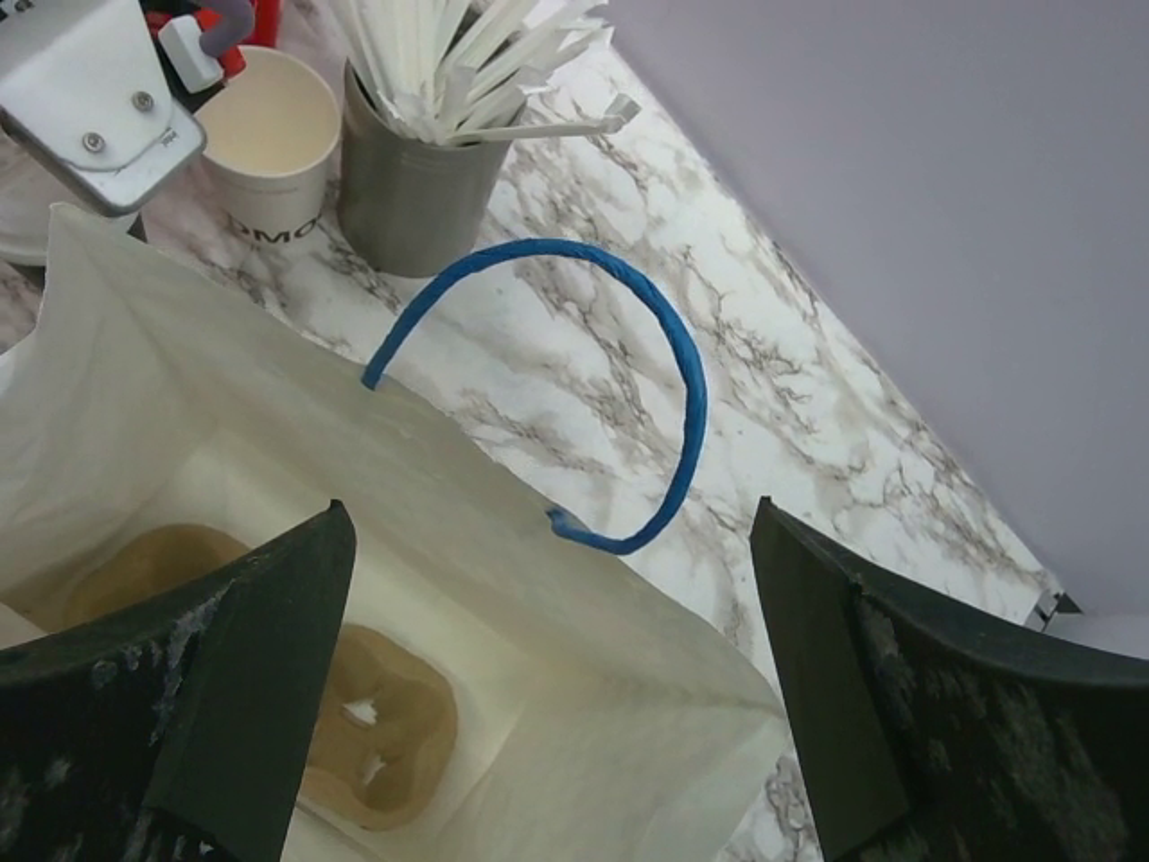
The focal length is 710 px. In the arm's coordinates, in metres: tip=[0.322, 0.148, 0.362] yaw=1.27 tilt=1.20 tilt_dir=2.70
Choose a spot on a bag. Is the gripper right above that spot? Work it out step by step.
Bag: pixel (620, 731)
Going straight down, the gripper lands at: (393, 617)
Offset right in the picture ≈ 0.089 m
Offset up in the picture ≈ -0.059 m
Picture right, in the arm's axes = (cos(yaw), sin(yaw)) = (cos(1.27), sin(1.27)) = (0.296, 0.955)
Picture up, in the arm's axes = (-sin(yaw), cos(yaw)) = (-0.955, 0.296)
Move = offset right * picture right + offset up * picture up = 0.089 * (0.296, 0.955) + (-0.059) * (-0.955, 0.296) = (0.083, 0.068) m
New position = tip + move = (0.322, 0.148) + (0.083, 0.068) = (0.405, 0.216) m
Length of the move = sqrt(0.083^2 + 0.068^2) = 0.107 m
Lined up (within 0.02 m)? 0.107 >= 0.02, so no
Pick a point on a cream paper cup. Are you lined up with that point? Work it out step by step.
Cream paper cup: pixel (273, 121)
Going straight down, the gripper lands at: (393, 617)
Offset right in the picture ≈ -0.099 m
Offset up in the picture ≈ 0.282 m
Picture right, in the arm's axes = (cos(yaw), sin(yaw)) = (cos(1.27), sin(1.27)) = (0.296, 0.955)
Picture up, in the arm's axes = (-sin(yaw), cos(yaw)) = (-0.955, 0.296)
Move = offset right * picture right + offset up * picture up = -0.099 * (0.296, 0.955) + 0.282 * (-0.955, 0.296) = (-0.299, -0.011) m
New position = tip + move = (0.322, 0.148) + (-0.299, -0.011) = (0.023, 0.137) m
Length of the move = sqrt((-0.299)^2 + (-0.011)^2) = 0.299 m
Lined up (within 0.02 m)? 0.299 >= 0.02, so no
